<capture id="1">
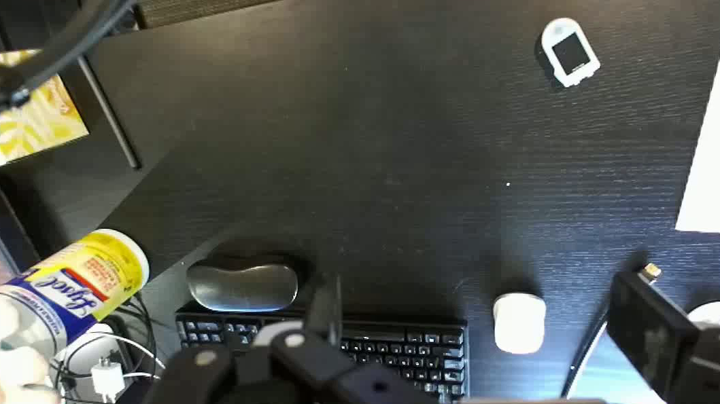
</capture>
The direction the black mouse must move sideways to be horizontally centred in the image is right.
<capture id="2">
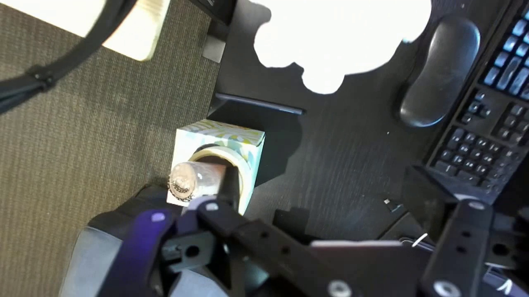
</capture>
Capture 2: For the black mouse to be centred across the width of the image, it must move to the left.
